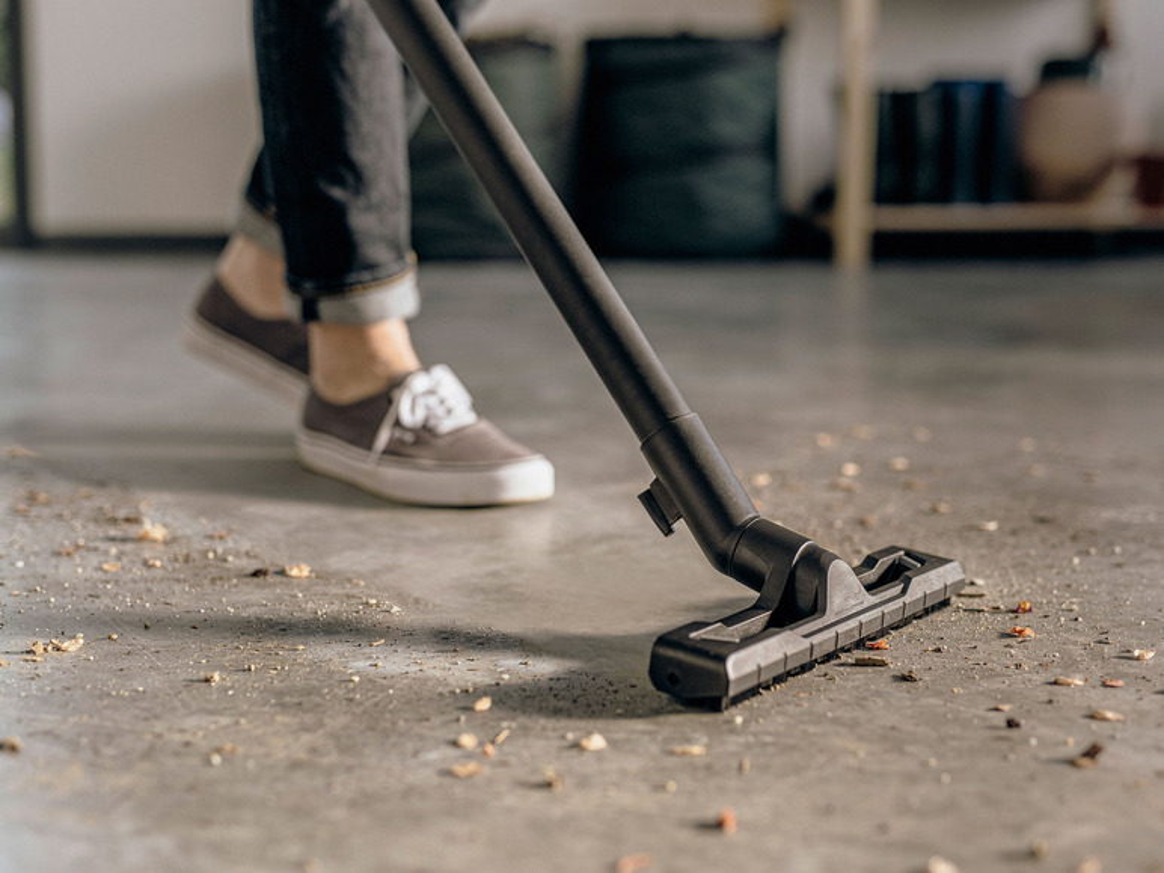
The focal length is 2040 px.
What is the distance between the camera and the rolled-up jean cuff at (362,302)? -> 195.8 cm
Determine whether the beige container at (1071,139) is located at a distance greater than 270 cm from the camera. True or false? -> True
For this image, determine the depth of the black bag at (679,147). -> 471.5 cm
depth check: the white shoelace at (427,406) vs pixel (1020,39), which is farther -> Pixel (1020,39)
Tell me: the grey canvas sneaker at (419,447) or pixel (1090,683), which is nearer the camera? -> Pixel (1090,683)
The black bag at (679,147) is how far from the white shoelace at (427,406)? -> 284.3 cm
